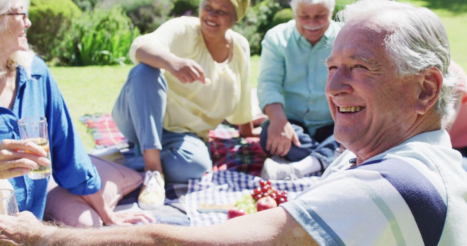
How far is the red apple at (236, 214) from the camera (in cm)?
357.2
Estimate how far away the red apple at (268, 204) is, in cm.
359.0
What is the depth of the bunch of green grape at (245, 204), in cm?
372.3
